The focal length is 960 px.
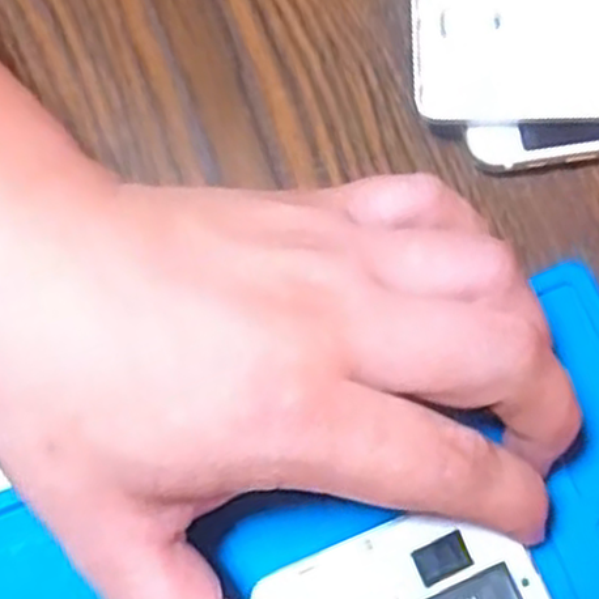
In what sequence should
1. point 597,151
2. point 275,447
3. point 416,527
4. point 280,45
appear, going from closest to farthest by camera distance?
1. point 275,447
2. point 416,527
3. point 597,151
4. point 280,45

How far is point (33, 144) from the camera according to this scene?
25.7 cm

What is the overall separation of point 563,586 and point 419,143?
0.450 feet

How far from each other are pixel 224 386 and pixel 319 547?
68 mm

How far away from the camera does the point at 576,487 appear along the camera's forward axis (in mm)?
257

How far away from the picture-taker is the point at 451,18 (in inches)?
11.63

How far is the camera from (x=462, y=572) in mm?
248

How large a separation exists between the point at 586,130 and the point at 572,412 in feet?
0.31

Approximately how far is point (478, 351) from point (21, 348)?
105mm

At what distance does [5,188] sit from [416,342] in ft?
0.35

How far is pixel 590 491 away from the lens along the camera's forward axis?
257 millimetres

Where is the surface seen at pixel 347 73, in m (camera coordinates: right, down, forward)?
(0.015, -0.072, 0.306)

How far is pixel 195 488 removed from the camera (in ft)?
0.73

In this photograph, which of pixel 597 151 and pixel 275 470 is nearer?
pixel 275 470

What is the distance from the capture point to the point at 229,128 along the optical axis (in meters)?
0.30

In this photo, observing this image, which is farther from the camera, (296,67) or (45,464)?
(296,67)

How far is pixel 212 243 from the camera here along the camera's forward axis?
0.24m

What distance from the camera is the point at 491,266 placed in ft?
0.76

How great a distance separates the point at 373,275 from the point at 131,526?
8.1 centimetres

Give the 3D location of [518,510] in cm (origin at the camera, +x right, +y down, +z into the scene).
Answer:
(5.3, 5.1, 22.8)

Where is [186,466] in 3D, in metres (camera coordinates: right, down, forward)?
(-0.024, 0.037, 0.219)

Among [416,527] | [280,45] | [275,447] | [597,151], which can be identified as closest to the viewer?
[275,447]

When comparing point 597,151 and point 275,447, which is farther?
point 597,151
